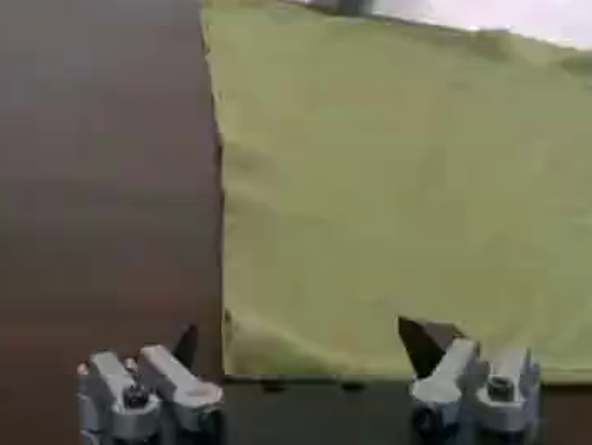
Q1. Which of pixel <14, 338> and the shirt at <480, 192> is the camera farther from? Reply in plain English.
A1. The shirt at <480, 192> is more distant.

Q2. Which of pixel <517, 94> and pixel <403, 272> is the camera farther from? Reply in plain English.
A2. Pixel <517, 94> is more distant.

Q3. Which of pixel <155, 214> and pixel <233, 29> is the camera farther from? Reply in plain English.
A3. Pixel <233, 29> is more distant.

